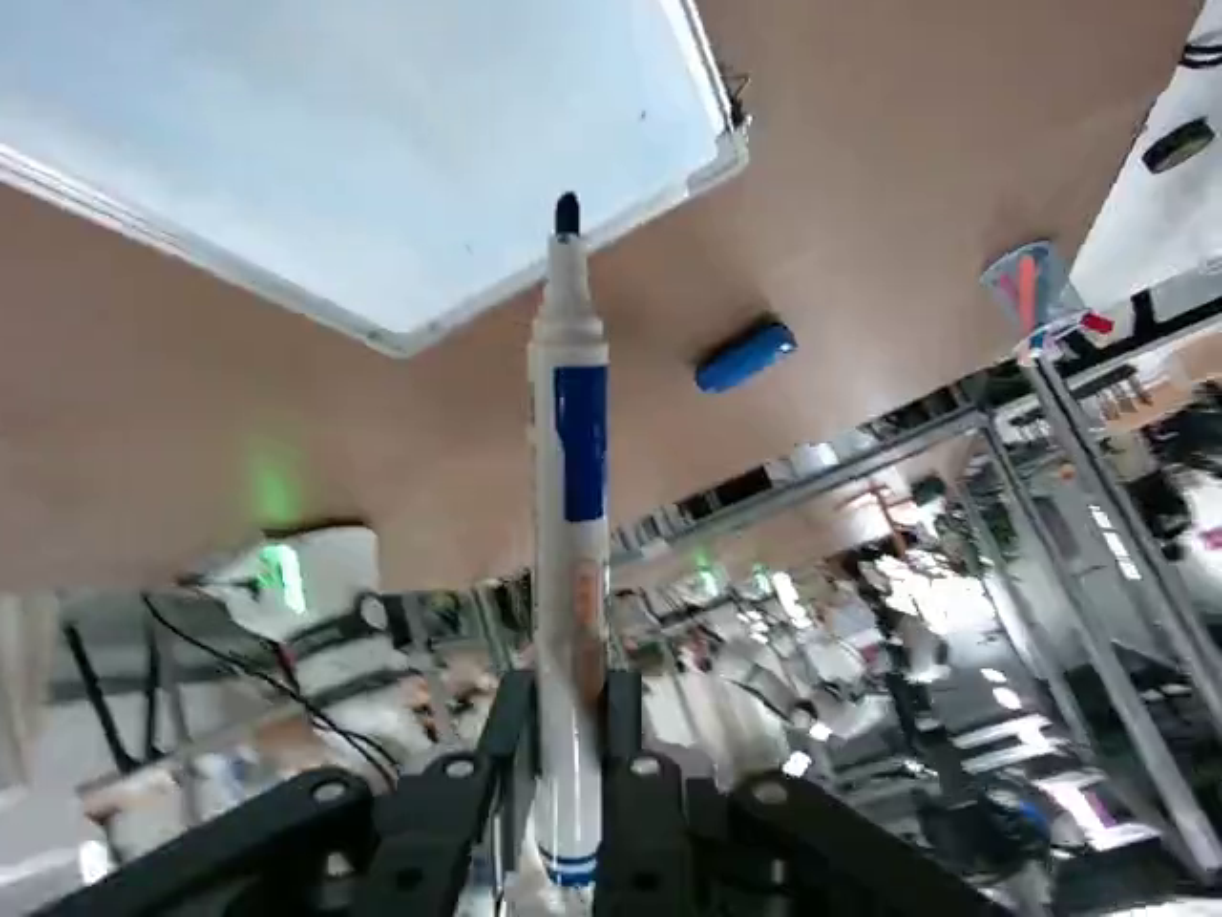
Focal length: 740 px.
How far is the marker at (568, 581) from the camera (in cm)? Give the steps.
Real span ≈ 12.8 cm
Edge pixels: (568, 193), (568, 877)
Apparent span = 877 - 193 = 684 px
Depth = focal length * real span / apparent span = 740 * 12.8 / 684 = 13.8 cm
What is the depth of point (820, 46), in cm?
43.2
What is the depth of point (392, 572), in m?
1.225
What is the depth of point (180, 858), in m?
0.089
